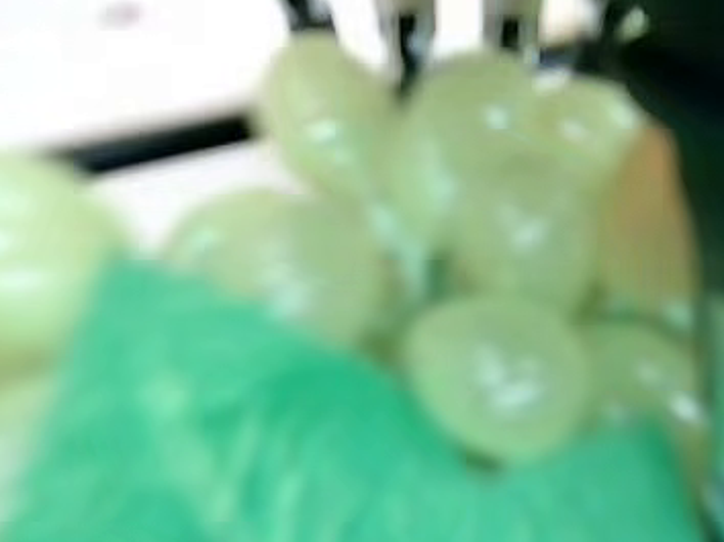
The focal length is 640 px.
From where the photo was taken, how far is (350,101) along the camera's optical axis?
130 mm

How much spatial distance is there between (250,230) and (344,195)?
2.1 centimetres

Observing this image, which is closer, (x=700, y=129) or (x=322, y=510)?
(x=700, y=129)

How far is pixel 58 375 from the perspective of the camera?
92mm

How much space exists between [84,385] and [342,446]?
3.4cm

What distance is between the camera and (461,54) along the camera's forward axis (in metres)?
0.123

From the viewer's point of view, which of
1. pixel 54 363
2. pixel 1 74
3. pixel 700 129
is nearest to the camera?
pixel 700 129

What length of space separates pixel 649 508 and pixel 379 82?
0.096 metres

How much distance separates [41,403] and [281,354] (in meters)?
0.029

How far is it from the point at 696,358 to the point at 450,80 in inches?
2.56

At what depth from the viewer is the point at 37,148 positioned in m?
0.247

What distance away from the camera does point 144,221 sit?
0.245 m

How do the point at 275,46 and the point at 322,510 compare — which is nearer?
the point at 322,510

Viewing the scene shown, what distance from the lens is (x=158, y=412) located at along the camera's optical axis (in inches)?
3.46

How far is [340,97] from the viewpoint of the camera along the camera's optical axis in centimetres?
13.0

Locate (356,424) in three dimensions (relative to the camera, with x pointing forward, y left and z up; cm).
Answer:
(8.7, 0.0, -2.0)

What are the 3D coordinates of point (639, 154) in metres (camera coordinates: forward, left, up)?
(0.100, -0.046, 0.019)

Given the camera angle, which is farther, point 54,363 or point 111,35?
point 111,35

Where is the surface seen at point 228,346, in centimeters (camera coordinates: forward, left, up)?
(9.2, 1.8, -1.0)

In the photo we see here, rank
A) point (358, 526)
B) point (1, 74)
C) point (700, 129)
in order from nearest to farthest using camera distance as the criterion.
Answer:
point (700, 129) → point (358, 526) → point (1, 74)

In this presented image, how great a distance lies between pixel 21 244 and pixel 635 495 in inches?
3.74

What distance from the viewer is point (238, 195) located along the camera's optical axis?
11.0cm

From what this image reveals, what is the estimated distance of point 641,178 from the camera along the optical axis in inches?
3.88
